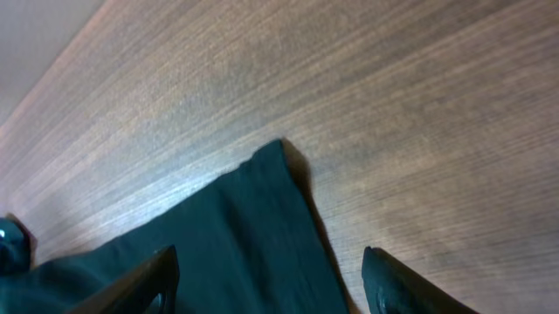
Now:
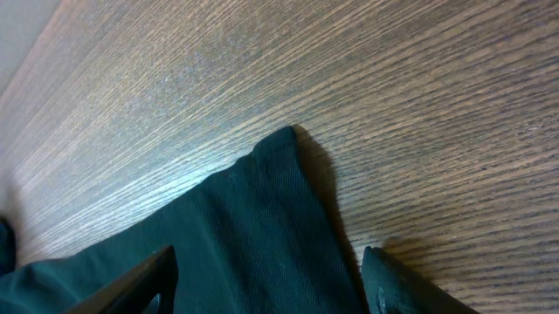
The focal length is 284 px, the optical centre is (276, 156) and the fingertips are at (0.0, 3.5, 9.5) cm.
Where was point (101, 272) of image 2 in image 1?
[125, 259]
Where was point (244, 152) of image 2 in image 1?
[245, 158]
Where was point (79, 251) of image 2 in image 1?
[102, 244]
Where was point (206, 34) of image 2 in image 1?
[214, 69]
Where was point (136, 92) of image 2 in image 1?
[154, 112]
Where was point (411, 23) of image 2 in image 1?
[358, 71]
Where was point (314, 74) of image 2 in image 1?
[295, 103]
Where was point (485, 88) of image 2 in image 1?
[400, 114]
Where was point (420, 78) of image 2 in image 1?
[364, 107]
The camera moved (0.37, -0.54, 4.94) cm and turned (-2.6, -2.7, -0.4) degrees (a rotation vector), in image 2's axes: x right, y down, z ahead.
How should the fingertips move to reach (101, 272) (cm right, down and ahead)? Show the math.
Match in image 1: (125, 259)
Lens distortion: small
Without the rotation = (125, 259) rotated by (2.6, 2.7, 0.4) degrees = (143, 241)
Shift in x = 143 − 101 = 42 px
Pixels from centre = 143 − 276 = -133 px
Depth = (focal length × move right − pixels from centre × move ahead) / shift = (284 × 0.37 − (-133) × 4.94) / 42 = (105.08 − (-657.02)) / 42 = 762.1 / 42 = 18.1 cm
Right of the camera ≈ -11.3 cm
Down from the camera ≈ 7.5 cm
From the fingertips = (right, down, depth) − fingertips = (-11.3, 7.5, 18.1) − (0.0, 3.5, 9.5) = (-11.3, 4.0, 8.6) cm
Would closing now pinch that exact spot? no
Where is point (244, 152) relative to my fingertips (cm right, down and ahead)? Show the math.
Match in image 1: (245, 158)
Lens distortion: small
Without the rotation = (245, 158) rotated by (2.6, 2.7, 0.4) degrees = (258, 145)
Shift in x = 258 − 244 = 14 px
Pixels from centre = 258 − 276 = -18 px
Depth = (focal length × move right − pixels from centre × move ahead) / shift = (284 × 0.37 − (-18) × 4.94) / 14 = (105.08 − (-88.92)) / 14 = 194 / 14 = 13.9 cm
Right of the camera = (x − centre x) × depth / focal length = (244 − 276) × 13.9 / 284 = -1.6 cm
Down from the camera = (y − centre y) × depth / focal length = (152 − 156) × 13.9 / 284 = -0.2 cm
From the fingertips = (right, down, depth) − fingertips = (-1.6, -0.2, 13.9) − (0.0, 3.5, 9.5) = (-1.6, -3.7, 4.4) cm
Would closing now pinch that exact spot? no
